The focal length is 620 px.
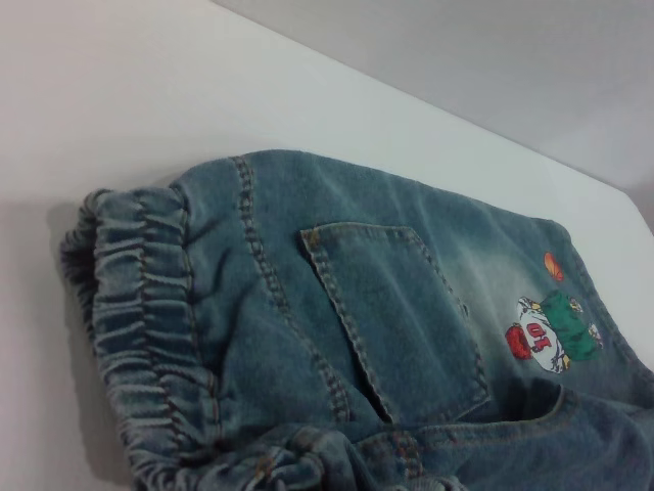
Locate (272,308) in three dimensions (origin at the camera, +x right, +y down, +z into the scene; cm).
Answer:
(-2.1, 2.6, 27.4)

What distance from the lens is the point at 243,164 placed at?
29.4 centimetres

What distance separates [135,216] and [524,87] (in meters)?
0.44

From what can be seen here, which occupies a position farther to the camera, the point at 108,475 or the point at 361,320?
the point at 361,320

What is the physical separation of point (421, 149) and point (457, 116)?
0.346ft

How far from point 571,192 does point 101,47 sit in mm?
541

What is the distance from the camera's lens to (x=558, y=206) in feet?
2.10

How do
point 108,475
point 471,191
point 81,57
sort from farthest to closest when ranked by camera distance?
point 471,191
point 81,57
point 108,475

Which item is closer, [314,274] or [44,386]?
[44,386]

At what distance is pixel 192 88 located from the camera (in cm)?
34.1

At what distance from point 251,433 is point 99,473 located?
0.174ft

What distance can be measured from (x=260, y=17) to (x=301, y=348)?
0.25 metres

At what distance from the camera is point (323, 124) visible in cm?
41.3

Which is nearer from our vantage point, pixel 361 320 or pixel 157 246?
pixel 157 246

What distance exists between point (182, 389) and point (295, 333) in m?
0.07

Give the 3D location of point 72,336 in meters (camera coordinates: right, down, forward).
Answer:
(-0.089, 0.031, 0.225)

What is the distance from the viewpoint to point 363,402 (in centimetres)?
27.3

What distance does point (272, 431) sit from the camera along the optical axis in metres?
0.23

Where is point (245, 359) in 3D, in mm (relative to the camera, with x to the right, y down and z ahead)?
(-29, 43, 242)

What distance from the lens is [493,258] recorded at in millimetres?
471

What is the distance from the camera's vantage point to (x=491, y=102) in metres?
0.57

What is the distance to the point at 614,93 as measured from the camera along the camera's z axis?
617 millimetres

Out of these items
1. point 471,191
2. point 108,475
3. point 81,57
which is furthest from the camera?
point 471,191
